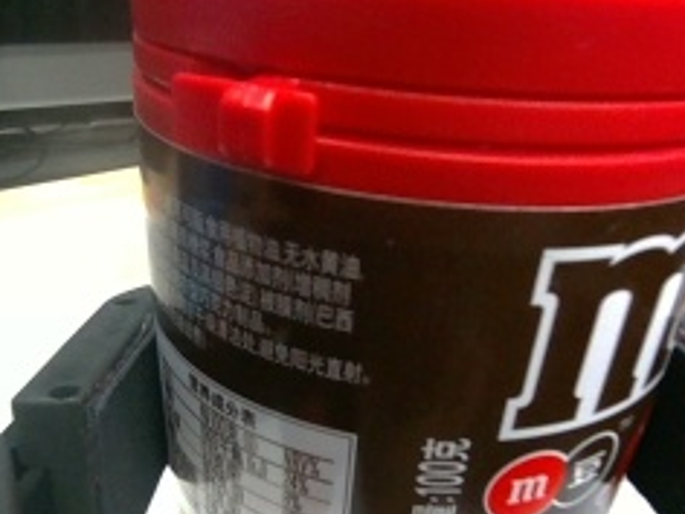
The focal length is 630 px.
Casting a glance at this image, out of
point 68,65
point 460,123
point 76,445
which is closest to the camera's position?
point 460,123

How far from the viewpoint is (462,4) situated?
3.9 cm

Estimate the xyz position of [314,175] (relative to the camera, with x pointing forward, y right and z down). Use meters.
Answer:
(0.045, -0.002, -0.006)

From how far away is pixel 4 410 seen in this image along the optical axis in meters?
0.240

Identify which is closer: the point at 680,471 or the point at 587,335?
the point at 587,335

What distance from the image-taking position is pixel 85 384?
0.211ft

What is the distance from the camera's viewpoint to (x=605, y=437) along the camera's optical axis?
0.193ft

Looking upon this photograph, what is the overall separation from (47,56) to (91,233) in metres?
1.347

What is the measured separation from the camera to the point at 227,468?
0.209ft

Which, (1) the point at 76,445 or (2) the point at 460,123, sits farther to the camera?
(1) the point at 76,445

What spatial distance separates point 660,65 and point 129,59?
5.716 feet

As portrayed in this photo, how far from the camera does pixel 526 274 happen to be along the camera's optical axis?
0.046m

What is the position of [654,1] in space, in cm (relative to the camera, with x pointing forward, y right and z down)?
(4.0, 1.9, -1.6)

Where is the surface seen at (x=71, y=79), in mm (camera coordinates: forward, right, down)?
(1554, -669, -435)

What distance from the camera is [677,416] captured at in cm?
7.4

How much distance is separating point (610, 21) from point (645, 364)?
0.106 feet

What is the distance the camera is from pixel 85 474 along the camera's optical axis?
2.53 inches

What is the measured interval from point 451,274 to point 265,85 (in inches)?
0.74

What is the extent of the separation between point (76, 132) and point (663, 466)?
6.971ft

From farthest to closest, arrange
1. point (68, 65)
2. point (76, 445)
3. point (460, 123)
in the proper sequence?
point (68, 65) > point (76, 445) > point (460, 123)

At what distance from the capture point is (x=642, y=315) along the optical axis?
2.09 inches

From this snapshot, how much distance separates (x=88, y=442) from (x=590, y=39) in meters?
0.058

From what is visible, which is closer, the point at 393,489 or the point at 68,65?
the point at 393,489
